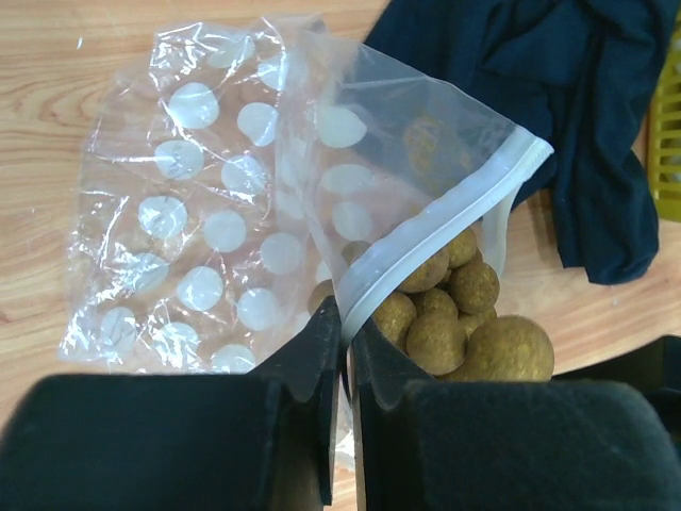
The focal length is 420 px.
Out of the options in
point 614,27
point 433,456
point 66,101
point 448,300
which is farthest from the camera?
point 614,27

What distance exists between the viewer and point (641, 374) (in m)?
0.158

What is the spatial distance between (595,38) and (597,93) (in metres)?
0.041

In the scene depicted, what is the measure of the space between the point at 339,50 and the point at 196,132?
4.33 inches

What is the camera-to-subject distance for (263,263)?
29.0cm

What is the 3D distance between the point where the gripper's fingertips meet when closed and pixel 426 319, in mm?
29

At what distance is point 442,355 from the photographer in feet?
0.466

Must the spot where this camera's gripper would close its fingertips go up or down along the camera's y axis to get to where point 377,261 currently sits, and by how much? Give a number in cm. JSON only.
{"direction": "up", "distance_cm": 1.8}

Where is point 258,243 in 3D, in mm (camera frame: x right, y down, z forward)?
(-62, -11, 290)

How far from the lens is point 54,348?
264 millimetres

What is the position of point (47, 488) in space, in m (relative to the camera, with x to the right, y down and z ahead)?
(-0.021, 0.016, 0.029)

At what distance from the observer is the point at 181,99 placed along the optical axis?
0.264 metres

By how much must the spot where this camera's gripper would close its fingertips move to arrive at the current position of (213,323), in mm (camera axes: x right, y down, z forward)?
(-94, 27, 144)

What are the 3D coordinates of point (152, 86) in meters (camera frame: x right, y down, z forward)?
(-0.122, -0.108, 0.259)

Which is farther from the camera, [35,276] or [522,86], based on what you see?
[522,86]

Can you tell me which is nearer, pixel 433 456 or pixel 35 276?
pixel 433 456

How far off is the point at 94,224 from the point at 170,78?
0.104 m

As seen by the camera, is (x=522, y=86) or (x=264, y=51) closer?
(x=264, y=51)

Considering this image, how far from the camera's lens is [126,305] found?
0.898ft

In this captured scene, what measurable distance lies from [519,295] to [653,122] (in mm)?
187

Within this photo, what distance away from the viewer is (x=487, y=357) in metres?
0.138

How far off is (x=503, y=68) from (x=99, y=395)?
12.50 inches

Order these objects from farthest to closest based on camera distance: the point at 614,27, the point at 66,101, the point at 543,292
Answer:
1. the point at 543,292
2. the point at 614,27
3. the point at 66,101

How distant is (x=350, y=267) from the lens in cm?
12.9

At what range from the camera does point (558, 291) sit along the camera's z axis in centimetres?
36.8

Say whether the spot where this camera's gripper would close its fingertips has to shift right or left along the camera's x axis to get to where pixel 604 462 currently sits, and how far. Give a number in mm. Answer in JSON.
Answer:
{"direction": "right", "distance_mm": 20}
